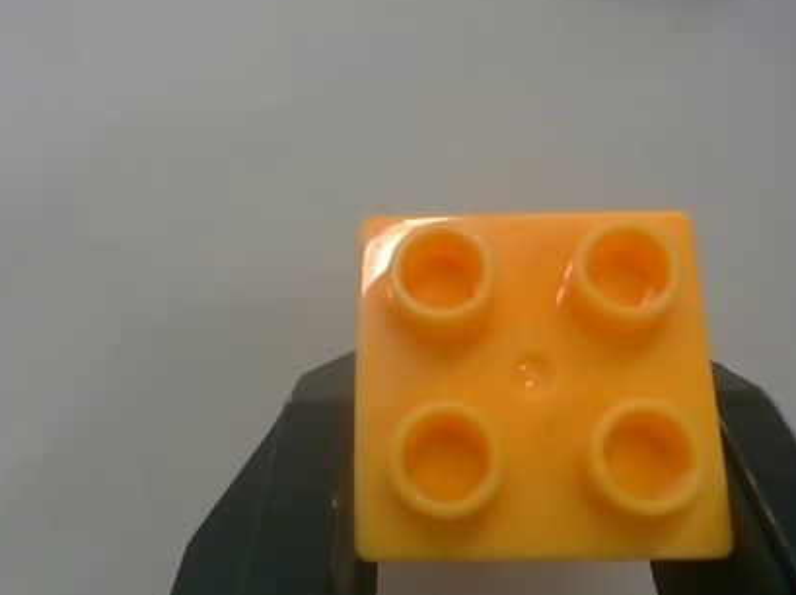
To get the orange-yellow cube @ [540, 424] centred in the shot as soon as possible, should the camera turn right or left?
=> right
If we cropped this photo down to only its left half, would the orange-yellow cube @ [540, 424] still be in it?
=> no
